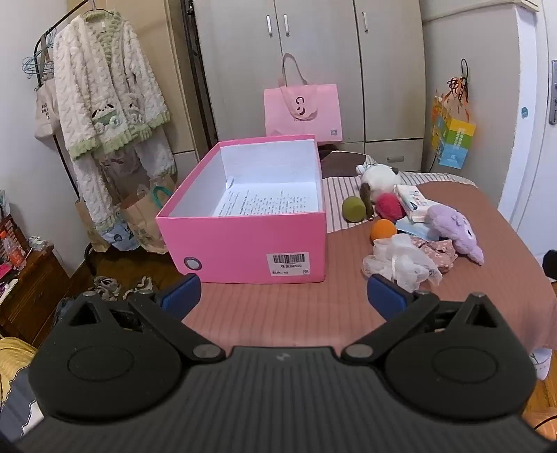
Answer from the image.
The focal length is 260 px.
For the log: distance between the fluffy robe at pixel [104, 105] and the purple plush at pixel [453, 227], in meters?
Roughly 1.134 m

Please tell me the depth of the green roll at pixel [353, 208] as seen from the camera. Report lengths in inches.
Roughly 16.1 in

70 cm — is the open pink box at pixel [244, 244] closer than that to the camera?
Yes

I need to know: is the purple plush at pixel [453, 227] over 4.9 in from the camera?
Yes

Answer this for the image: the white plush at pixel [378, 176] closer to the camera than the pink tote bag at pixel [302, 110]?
Yes

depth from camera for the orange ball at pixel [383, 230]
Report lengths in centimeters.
Roughly 35.4 cm

